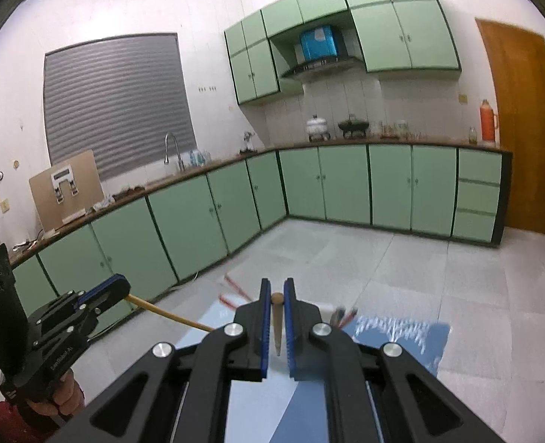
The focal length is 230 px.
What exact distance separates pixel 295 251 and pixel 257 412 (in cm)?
157.8

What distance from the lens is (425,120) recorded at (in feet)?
5.355

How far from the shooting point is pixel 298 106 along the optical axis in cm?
248.1

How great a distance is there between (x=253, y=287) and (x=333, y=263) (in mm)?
598

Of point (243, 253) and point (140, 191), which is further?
point (243, 253)

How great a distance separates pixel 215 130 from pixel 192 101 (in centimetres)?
44.1

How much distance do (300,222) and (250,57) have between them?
195.0cm

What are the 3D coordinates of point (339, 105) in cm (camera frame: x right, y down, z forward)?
(71.0, -125.1, 216.1)

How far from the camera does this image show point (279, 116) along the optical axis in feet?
8.891

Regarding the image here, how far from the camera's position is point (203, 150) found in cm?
226.0

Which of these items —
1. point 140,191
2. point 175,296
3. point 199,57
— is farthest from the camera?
point 199,57

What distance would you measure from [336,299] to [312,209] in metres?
1.203

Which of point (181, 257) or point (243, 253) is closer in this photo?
point (181, 257)

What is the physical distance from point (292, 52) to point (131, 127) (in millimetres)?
1900

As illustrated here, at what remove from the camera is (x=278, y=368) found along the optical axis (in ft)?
1.328

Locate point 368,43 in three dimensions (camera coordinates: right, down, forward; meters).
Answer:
(0.762, -1.445, 1.302)

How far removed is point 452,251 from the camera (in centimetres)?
134.5

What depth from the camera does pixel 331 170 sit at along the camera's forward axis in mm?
1977

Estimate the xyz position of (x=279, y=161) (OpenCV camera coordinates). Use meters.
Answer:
(0.074, -0.626, 2.321)

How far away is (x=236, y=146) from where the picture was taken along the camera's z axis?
2.565 m

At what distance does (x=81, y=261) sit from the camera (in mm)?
1062

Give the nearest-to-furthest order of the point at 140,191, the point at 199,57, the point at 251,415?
1. the point at 251,415
2. the point at 140,191
3. the point at 199,57

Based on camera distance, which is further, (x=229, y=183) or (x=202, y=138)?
(x=202, y=138)
